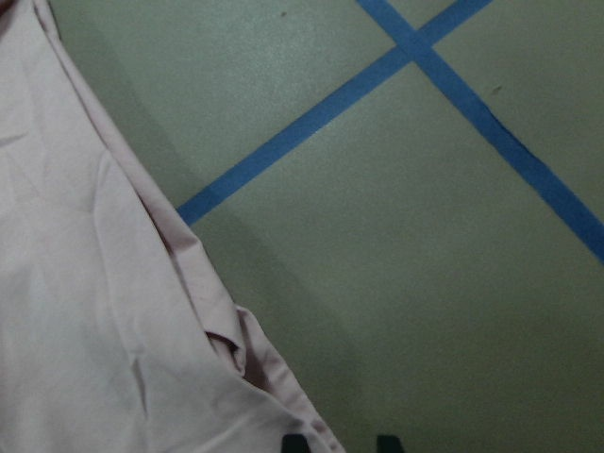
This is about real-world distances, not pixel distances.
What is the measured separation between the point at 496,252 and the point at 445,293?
24 mm

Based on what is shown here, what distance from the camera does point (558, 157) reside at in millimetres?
167

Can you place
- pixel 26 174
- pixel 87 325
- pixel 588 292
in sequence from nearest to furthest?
pixel 588 292 → pixel 87 325 → pixel 26 174

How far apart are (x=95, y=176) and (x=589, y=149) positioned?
0.662ft

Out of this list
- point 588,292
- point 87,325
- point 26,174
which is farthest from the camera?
point 26,174

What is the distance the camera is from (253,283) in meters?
0.176

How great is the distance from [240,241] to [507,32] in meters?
0.141

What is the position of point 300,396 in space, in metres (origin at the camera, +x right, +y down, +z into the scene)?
(-0.001, 0.064, 0.162)

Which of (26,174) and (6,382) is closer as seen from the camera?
(6,382)

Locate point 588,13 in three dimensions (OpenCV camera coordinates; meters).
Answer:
(0.117, -0.087, 0.178)

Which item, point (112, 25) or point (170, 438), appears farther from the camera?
point (112, 25)

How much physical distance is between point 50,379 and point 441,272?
162 mm

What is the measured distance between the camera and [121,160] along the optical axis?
193 mm

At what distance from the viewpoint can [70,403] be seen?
0.569ft

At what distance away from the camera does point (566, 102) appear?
17.1 cm

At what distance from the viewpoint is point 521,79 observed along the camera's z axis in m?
0.176

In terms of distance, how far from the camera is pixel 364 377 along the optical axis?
0.161 m

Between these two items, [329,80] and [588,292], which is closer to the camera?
[588,292]

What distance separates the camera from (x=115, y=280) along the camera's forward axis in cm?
17.8

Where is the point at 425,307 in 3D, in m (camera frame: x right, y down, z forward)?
(0.045, 0.031, 0.163)

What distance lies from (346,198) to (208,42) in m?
0.102

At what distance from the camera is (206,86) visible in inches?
7.88

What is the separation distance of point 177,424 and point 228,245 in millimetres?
70
